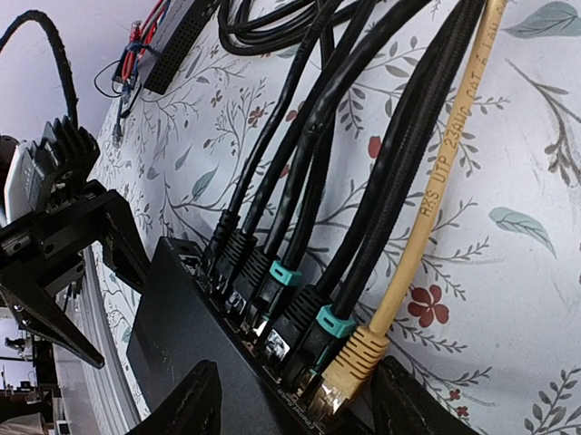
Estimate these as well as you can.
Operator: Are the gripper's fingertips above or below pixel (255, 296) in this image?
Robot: In the image, the gripper's fingertips are below pixel (255, 296).
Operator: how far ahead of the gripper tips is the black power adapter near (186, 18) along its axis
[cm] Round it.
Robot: About 26 centimeters along the axis.
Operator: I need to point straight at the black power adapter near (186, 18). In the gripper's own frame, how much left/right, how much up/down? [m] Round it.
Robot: Shift 0.11 meters to the left and 0.16 meters up.
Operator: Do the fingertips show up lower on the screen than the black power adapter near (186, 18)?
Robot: Yes.
